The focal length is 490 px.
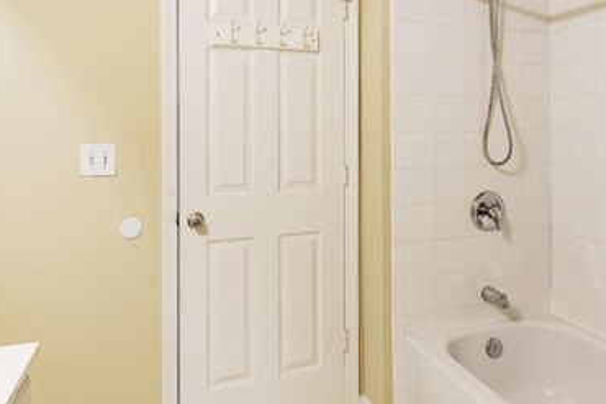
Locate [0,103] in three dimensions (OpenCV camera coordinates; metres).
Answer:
(-1.05, -0.35, 1.83)

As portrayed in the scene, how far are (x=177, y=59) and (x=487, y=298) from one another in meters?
1.58

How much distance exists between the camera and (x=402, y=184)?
1953mm

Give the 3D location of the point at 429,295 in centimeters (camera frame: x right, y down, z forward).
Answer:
(53, 38, 202)

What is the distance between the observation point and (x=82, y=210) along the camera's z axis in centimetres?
193

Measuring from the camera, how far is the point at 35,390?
1.97m

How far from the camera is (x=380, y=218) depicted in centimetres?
198

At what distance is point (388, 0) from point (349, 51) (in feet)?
0.89

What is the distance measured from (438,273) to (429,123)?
62 centimetres

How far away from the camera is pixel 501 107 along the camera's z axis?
1.98 metres

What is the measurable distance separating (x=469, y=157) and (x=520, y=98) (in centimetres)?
37

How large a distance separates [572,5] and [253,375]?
2.04 meters

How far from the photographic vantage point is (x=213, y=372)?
209cm

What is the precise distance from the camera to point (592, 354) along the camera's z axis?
1.87 m

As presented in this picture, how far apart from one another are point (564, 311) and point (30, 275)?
213 cm

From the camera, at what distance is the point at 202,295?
80.7 inches

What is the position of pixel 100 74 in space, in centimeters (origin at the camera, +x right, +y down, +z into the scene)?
(-74, -48, 188)

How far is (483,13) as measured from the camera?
76.7 inches

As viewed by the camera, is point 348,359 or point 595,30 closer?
point 595,30
